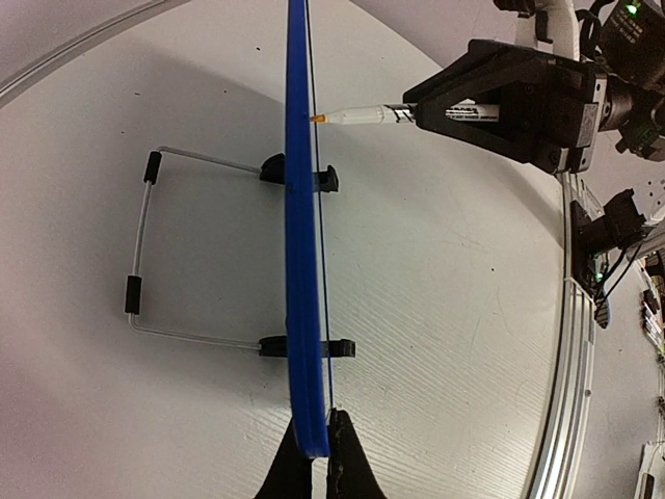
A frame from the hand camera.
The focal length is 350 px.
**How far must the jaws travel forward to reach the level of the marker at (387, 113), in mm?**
Moving straight along its axis, the tool tip reaches the level of the marker at (387, 113) after 115 millimetres.

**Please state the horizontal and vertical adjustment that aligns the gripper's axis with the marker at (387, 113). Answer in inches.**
To line the gripper up with the marker at (387, 113) in its own frame, it should move 1.2 inches to the right and 2.9 inches up.

